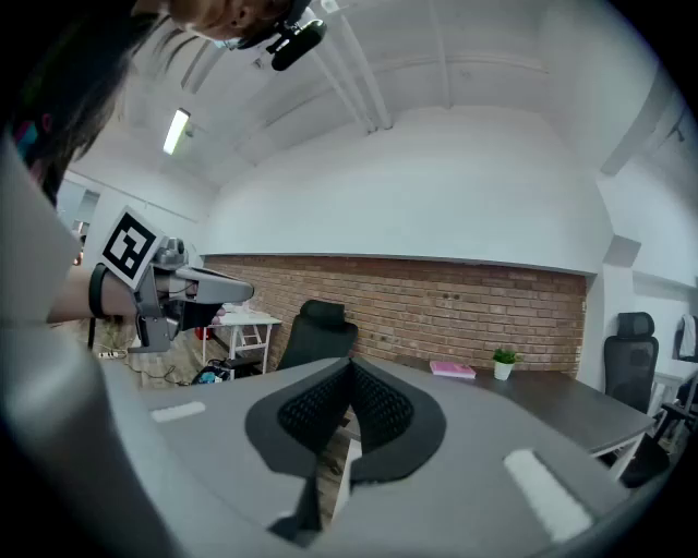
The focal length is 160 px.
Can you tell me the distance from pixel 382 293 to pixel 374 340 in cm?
33.4

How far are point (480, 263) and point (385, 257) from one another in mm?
610

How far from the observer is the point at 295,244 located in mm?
1424

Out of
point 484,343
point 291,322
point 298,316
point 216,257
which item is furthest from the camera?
point 216,257

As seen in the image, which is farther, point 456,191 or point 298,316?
point 298,316

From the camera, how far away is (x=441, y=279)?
0.988 meters

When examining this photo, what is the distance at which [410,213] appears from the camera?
40.42 inches

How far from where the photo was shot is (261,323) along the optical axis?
123.9 centimetres

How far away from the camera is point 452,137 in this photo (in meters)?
0.984

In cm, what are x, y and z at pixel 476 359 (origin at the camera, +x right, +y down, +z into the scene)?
(75.3, 51.0, 78.9)

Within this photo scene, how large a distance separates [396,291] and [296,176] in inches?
66.60

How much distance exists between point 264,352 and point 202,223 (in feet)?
12.206

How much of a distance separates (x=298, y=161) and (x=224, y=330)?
2504mm

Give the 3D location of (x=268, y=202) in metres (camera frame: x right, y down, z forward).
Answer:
(-1.027, -0.906, 1.809)

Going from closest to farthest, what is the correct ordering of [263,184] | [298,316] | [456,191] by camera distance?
[456,191], [298,316], [263,184]

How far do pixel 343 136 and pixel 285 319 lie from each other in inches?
80.71

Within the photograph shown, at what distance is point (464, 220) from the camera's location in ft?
2.844

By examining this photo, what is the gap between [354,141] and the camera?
141.4 centimetres

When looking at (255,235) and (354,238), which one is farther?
(255,235)

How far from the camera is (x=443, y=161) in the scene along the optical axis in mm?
987

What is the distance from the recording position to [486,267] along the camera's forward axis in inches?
34.24

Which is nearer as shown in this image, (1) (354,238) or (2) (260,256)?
(1) (354,238)

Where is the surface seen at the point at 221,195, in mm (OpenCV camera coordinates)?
(-2925, -1795, 2912)
